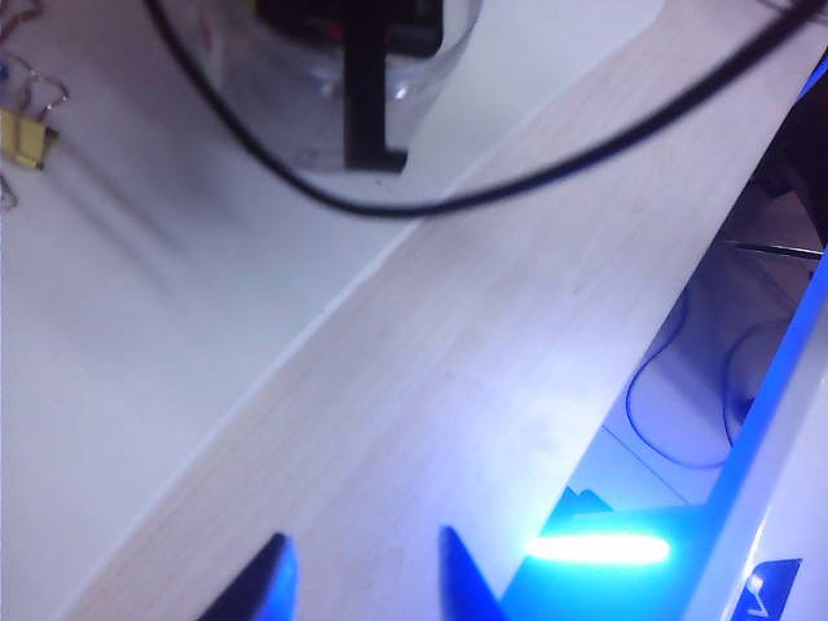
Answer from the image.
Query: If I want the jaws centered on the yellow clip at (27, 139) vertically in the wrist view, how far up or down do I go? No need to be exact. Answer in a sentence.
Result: That's 32 mm up, gripper frame.
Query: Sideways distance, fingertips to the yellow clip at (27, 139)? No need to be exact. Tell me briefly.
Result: Best guess: 131 mm left.
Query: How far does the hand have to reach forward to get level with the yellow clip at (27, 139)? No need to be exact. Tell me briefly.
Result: 143 mm from the fingertips.
